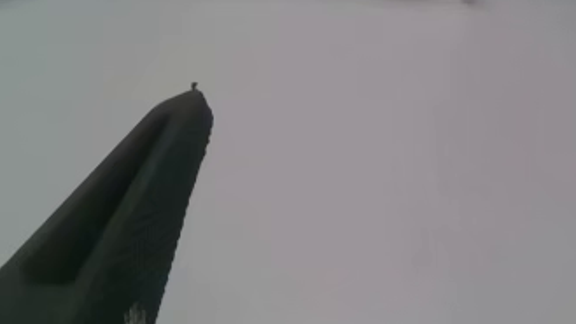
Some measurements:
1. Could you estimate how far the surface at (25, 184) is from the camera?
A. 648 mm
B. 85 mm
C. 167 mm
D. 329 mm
D.
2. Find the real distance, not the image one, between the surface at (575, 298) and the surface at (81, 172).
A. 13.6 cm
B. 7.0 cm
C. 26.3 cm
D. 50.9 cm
C.
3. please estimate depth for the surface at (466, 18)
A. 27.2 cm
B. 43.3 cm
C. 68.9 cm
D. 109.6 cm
B.
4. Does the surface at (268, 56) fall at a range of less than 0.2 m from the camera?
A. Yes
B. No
B.
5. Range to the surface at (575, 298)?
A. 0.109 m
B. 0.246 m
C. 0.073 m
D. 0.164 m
B.
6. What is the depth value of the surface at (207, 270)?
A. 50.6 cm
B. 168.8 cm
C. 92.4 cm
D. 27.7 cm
D.
